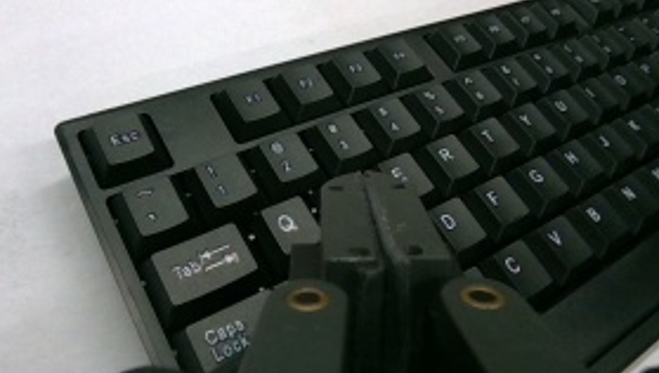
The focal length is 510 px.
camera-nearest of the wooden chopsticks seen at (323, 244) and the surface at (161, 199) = Not found.
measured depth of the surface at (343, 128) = 0.152 m.
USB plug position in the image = Can't see any USB plug.
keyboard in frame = Yes.
